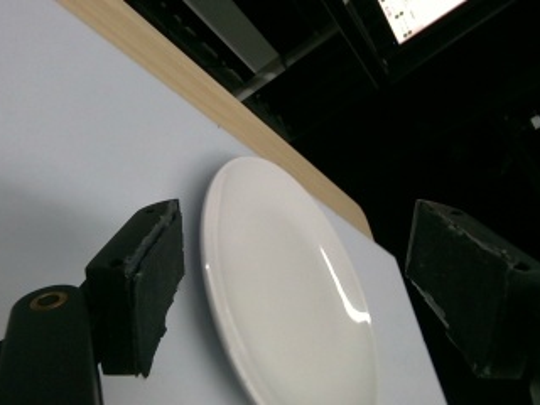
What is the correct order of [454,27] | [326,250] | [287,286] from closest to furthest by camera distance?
1. [287,286]
2. [326,250]
3. [454,27]

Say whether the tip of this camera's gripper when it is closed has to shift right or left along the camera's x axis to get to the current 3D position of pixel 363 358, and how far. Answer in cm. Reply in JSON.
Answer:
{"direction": "right", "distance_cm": 6.8}

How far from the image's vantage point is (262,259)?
10.00 inches

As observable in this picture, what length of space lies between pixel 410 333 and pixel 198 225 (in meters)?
0.385

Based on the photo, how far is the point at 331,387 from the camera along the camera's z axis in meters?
0.255

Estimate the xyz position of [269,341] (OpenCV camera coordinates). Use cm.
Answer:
(-0.1, 8.5, 22.4)

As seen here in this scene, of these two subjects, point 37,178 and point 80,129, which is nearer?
point 37,178

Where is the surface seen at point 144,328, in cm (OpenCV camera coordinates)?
(-2.4, 2.4, 7.1)

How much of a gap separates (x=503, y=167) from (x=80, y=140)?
59.74 inches

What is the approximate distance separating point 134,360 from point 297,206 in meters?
0.256

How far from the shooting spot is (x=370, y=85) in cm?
152.4

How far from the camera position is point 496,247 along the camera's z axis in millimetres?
76

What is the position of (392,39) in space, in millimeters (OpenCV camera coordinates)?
(578, -771, 1736)

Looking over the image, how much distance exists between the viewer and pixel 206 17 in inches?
52.64

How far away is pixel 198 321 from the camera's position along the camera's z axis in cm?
18.8

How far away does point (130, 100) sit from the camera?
0.714 ft

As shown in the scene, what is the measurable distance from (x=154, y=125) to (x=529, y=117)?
59.61 inches

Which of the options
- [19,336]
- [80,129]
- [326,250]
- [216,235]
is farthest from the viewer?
[326,250]

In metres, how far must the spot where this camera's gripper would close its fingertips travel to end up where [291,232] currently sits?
0.193

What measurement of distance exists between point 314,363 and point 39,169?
0.682 feet

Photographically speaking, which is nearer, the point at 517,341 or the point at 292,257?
the point at 517,341

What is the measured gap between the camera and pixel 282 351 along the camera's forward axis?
0.230m

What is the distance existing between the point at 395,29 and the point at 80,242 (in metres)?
1.874

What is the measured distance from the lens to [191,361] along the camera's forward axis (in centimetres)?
17.4

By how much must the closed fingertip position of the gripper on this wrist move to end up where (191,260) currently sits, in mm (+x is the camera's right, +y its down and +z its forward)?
(-52, 25, 89)

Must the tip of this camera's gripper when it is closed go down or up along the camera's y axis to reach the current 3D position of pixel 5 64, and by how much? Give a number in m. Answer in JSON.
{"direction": "up", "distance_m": 0.068}
